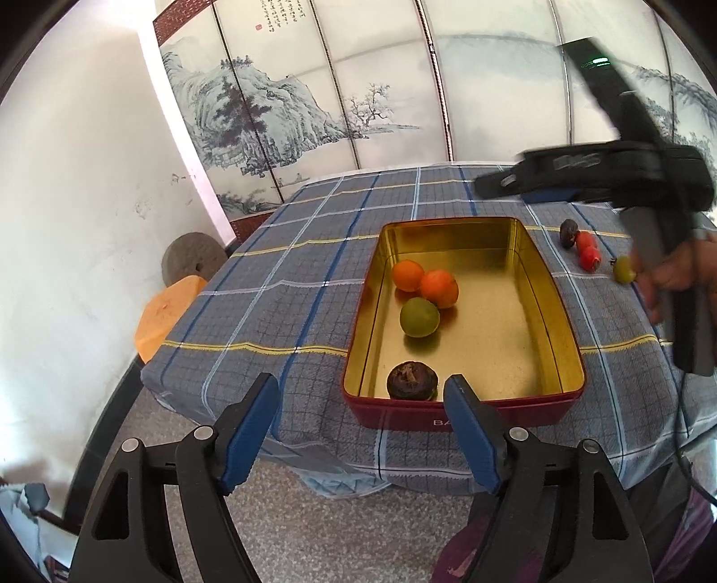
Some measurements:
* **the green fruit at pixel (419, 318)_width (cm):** 3.7
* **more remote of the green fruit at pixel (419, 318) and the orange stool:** orange stool
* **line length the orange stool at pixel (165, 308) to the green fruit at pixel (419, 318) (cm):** 87.5
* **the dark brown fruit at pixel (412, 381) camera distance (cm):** 19.7
